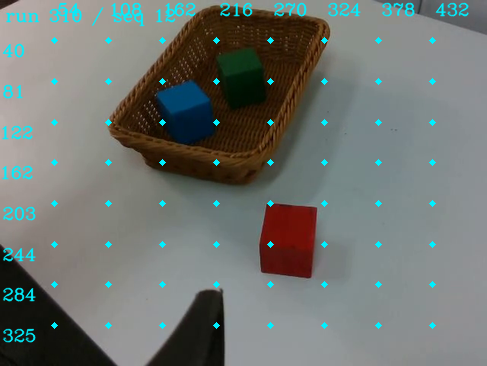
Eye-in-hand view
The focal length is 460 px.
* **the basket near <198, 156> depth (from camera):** 47.6 cm
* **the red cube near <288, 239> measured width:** 4.9 cm
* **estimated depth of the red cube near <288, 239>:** 42.1 cm
